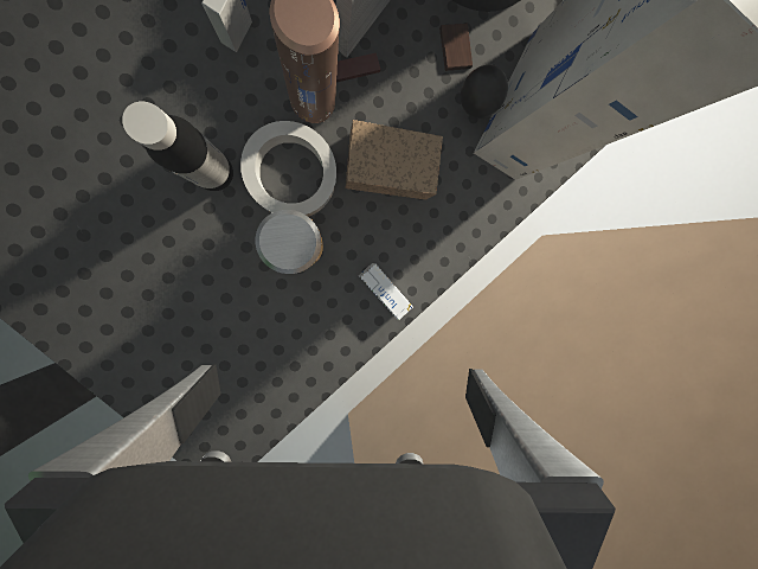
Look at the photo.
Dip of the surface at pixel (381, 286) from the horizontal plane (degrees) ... 1
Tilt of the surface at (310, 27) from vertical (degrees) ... 90
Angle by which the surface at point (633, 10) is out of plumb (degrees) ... 0
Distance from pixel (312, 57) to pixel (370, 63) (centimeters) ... 15.5
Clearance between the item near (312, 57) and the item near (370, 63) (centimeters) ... 0.7
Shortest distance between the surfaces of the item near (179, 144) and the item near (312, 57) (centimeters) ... 9.6
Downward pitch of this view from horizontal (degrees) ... 78
